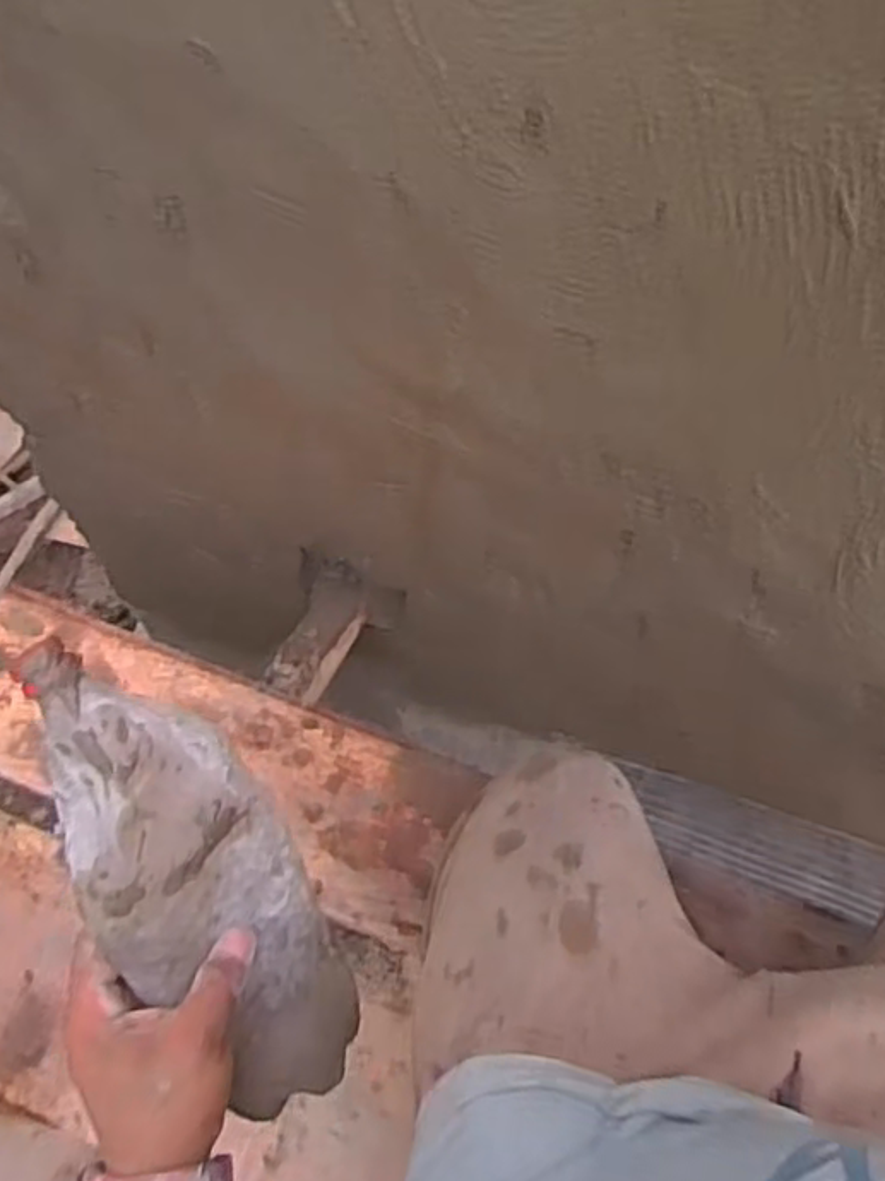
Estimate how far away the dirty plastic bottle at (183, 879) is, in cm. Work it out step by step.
Opposite edges: (52, 635), (274, 1119)
Physical span ~ 27.3 cm
Span in pixels = sqrt((274 - 52)**2 + (1119 - 635)**2) = 532 px
Focal length ~ 1020 px
Distance = focal length * physical span / span in pixels = 1020 * 27.3 / 532 = 52.3 cm
